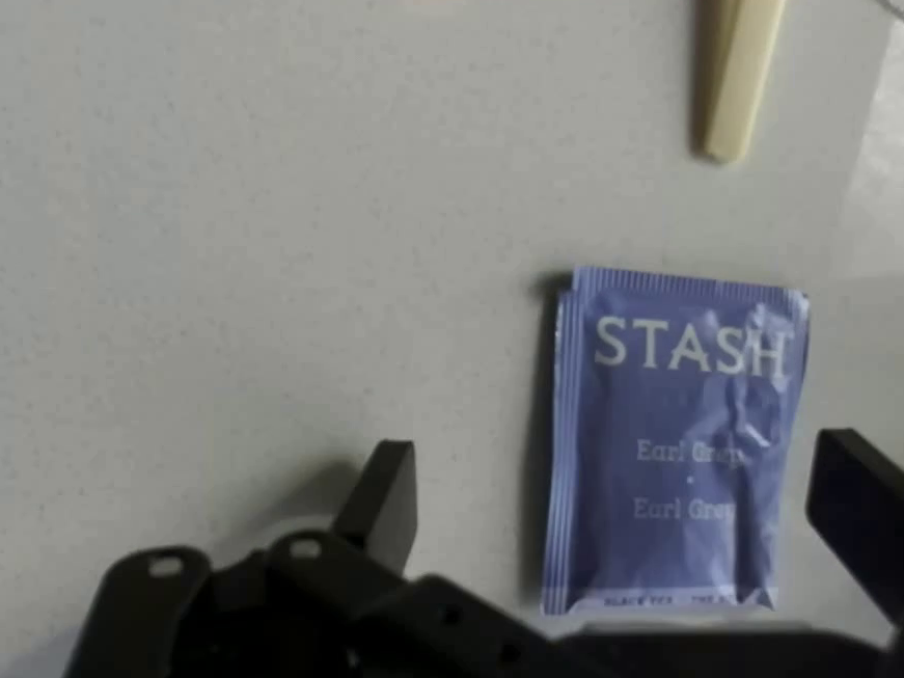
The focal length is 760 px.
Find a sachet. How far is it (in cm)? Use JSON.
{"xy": [682, 455], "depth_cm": 17.3}
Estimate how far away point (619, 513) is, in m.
0.170
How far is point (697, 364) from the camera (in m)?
0.174
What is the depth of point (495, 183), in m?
0.163
